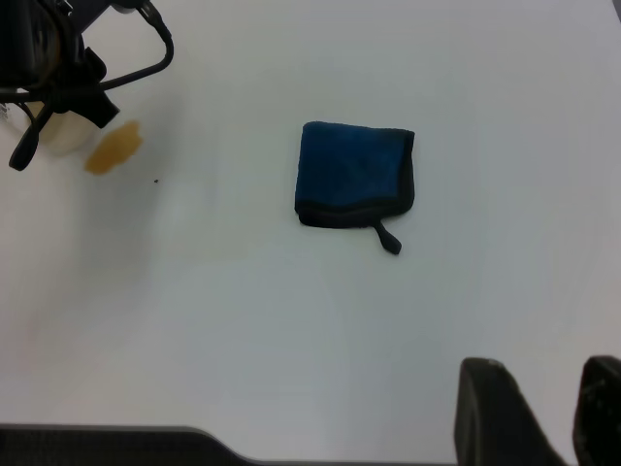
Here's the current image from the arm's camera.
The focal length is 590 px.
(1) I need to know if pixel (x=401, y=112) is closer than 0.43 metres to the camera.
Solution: no
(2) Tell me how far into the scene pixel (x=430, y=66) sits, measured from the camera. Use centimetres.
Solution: roughly 68.0 centimetres
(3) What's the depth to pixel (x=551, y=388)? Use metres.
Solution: roughly 0.480 metres
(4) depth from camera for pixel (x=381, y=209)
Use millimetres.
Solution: roughly 563 millimetres
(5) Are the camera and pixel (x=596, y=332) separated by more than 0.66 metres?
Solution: no
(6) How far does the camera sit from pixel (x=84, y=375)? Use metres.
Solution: roughly 0.498 metres
